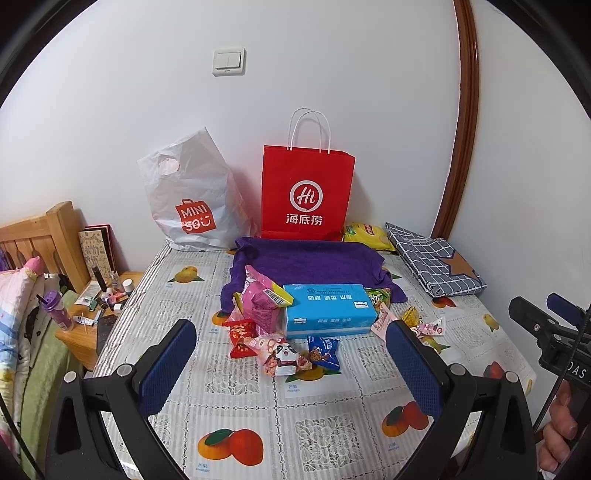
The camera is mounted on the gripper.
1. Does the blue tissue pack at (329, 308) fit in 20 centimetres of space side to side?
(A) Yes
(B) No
(A) Yes
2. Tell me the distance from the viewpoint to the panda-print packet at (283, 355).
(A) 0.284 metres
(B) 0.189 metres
(A) 0.284 metres
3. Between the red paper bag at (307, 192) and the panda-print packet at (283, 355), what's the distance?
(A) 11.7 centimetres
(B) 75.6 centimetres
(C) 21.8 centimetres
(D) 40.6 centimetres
(D) 40.6 centimetres
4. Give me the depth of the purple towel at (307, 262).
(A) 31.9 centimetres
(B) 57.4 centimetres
(B) 57.4 centimetres
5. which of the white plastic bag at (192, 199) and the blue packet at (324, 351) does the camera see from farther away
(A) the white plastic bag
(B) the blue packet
(A) the white plastic bag
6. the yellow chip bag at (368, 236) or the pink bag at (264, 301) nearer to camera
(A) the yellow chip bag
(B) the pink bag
(B) the pink bag
